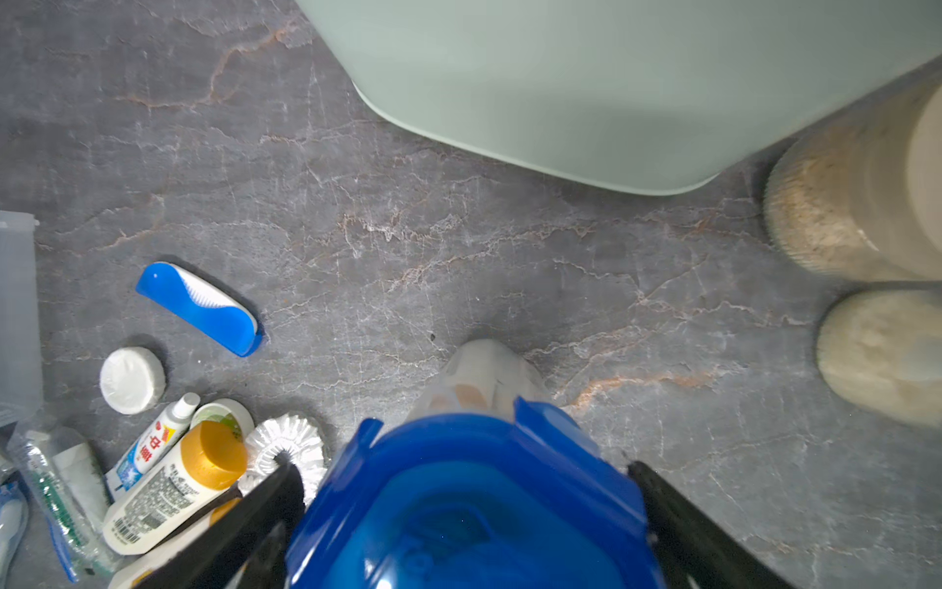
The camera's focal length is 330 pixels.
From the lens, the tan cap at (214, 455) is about 0.21m away.
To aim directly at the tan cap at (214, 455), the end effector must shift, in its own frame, down.
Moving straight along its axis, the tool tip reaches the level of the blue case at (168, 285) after 0.15m.
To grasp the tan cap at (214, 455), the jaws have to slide left.
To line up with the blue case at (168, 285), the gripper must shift left.
